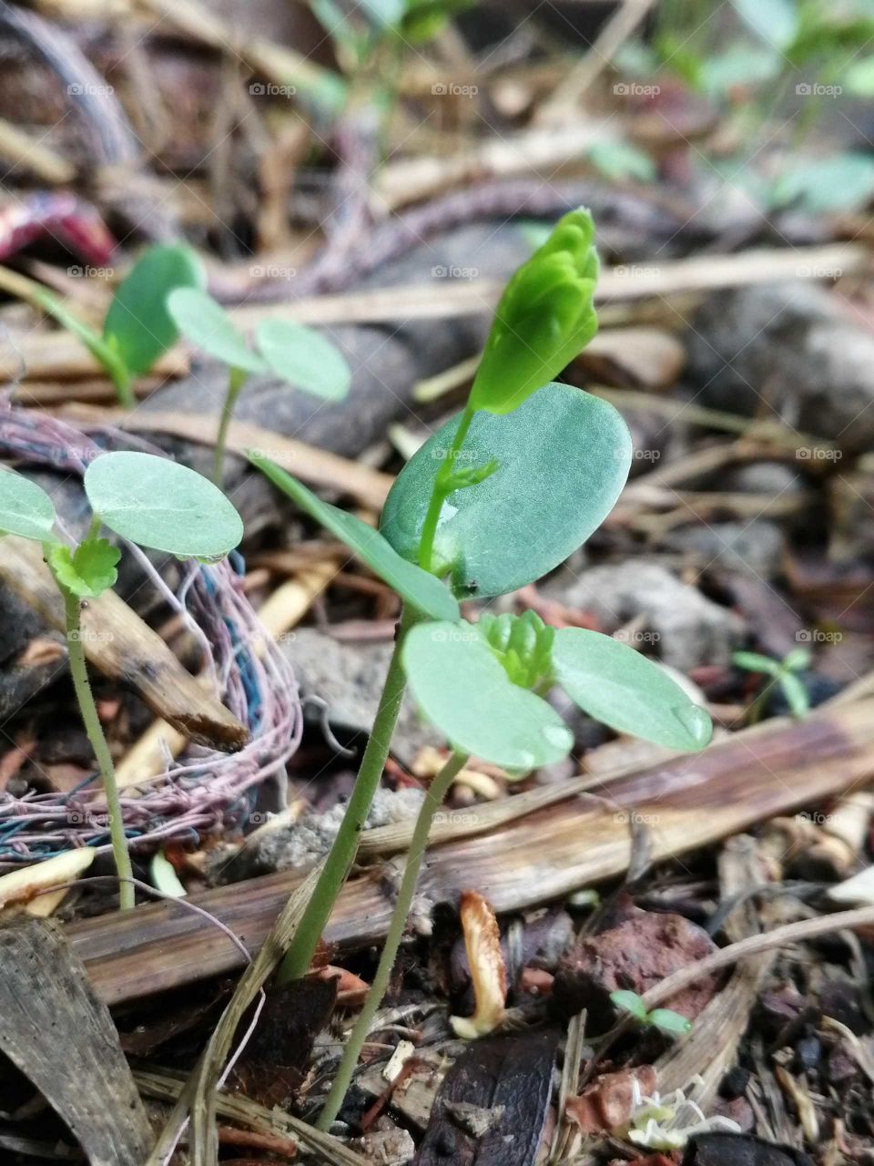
Q: For my lab report, what is the width of the green weed sprout seen at (482, 553)?
A: I'd say 3.0cm.
Q: If I set the pale green oval leaf seen at (520, 494) beside the green weed sprout seen at (482, 553), which one is bigger?
A: The green weed sprout is physically larger.
Q: Depth estimate for the pale green oval leaf seen at (520, 494), please.
A: Roughly 8.9cm.
Q: How long does the reddish debris seen at (633, 966) measure from end to end?
A: It measures roughly 1.2cm.
Q: How far does the green stem seen at (391, 939) extend at its longest?
A: Approximately 2.5cm.
Q: Looking at this photo, what's the depth of the dry brown stick seen at (260, 441)?
A: The camera is 14.8cm from the dry brown stick seen at (260, 441).
